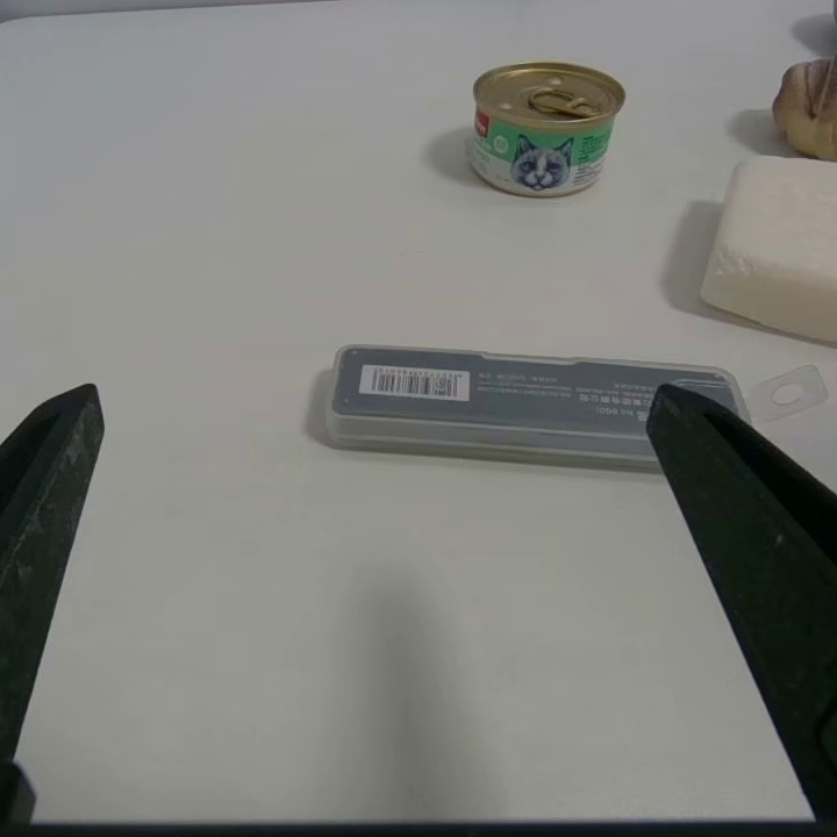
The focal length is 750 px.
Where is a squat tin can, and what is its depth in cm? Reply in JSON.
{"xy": [546, 129], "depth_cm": 31.3}
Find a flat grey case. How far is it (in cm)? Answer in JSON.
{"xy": [534, 402], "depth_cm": 22.4}
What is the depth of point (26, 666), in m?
0.086
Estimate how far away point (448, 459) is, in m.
0.230
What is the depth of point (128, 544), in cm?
21.4
